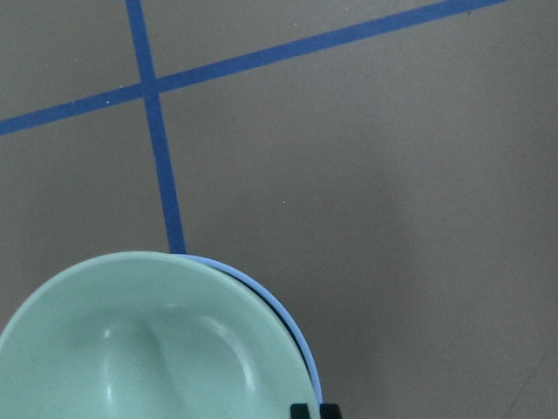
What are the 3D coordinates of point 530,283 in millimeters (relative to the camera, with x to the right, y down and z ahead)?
(136, 41, 218)

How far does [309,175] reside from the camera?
234mm

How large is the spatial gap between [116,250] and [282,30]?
0.166 metres

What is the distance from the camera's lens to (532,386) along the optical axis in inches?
8.38

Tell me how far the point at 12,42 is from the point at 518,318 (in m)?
0.348

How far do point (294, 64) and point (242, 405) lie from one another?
0.619ft

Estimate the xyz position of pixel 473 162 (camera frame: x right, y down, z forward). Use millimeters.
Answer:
(109, -25, 226)

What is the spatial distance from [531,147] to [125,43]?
24.8 cm

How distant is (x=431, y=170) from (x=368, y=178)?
35 mm

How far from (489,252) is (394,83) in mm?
109

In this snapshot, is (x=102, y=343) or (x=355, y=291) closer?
(x=102, y=343)

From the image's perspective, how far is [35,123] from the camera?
0.831ft

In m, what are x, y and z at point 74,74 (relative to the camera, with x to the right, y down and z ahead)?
(-0.129, -0.084, 0.253)

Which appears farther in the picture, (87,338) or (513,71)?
(513,71)

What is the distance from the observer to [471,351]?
21.8cm

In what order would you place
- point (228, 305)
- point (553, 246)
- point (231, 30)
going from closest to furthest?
point (228, 305)
point (553, 246)
point (231, 30)

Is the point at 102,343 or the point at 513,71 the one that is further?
the point at 513,71

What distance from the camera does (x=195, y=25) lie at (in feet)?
0.813

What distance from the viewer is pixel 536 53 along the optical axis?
22.7cm

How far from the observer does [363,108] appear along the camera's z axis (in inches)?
9.21

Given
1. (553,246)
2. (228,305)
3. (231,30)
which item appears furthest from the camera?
(231,30)

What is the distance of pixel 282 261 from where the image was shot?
0.231 m

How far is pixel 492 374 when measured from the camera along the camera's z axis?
0.707 feet
